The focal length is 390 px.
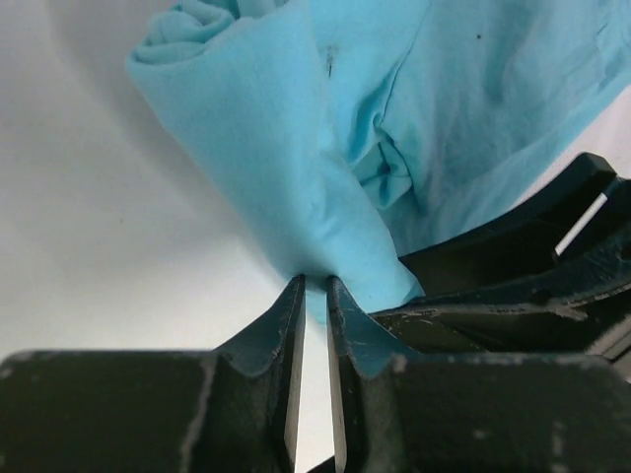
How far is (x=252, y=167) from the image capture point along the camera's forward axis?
0.121m

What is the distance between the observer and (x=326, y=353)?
0.224 meters

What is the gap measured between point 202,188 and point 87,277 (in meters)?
0.050

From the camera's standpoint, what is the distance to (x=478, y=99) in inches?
7.96

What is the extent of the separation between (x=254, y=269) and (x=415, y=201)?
0.318ft

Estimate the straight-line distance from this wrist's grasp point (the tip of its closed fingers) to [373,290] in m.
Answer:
0.032

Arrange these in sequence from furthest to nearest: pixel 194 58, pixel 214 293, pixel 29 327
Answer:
pixel 214 293, pixel 29 327, pixel 194 58

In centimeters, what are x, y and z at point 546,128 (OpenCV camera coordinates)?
(15.2, -6.8, 25.0)

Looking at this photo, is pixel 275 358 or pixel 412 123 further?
pixel 412 123

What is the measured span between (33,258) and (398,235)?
0.542 feet

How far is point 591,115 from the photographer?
0.933 feet

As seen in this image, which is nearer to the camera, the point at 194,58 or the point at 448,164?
the point at 194,58

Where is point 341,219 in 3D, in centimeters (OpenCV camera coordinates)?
(1.0, -0.5, 14.6)

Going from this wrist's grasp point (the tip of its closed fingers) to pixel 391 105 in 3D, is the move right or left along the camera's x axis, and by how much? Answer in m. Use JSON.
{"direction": "right", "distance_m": 0.035}

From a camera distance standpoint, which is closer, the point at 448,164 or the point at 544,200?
the point at 544,200

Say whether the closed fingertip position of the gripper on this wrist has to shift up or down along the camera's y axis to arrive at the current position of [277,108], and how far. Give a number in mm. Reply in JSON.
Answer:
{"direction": "up", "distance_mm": 54}

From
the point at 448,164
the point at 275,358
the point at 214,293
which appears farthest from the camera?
the point at 448,164

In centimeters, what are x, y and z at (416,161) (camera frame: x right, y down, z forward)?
(4.9, -3.5, 18.7)

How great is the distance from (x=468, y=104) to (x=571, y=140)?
0.142 meters

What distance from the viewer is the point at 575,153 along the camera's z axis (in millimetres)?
303

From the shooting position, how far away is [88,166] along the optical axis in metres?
0.121

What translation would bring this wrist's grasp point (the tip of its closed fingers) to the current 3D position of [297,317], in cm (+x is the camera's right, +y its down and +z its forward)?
(-0.3, 0.6, -4.4)

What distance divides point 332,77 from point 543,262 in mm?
132

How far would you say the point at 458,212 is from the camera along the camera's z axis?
23.4 cm

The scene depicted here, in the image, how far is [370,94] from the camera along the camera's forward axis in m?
0.163

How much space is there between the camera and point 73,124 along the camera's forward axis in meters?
0.116

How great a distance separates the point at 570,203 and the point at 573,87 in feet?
0.433
